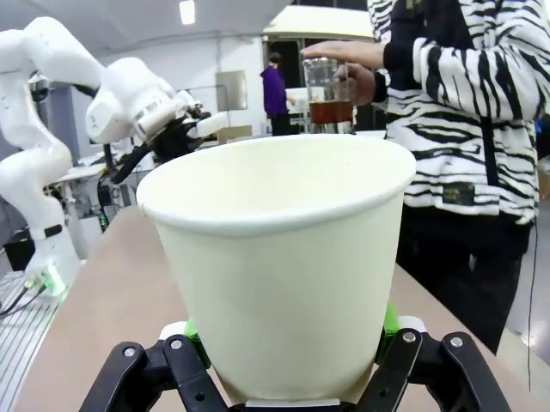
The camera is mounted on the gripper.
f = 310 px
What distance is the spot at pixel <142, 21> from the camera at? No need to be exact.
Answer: approx. 392 centimeters
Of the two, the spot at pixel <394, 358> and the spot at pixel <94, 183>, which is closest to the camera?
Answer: the spot at pixel <394, 358>
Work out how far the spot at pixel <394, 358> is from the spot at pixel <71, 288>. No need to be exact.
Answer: approx. 60 centimeters
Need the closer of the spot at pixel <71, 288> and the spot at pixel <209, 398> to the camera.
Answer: the spot at pixel <209, 398>
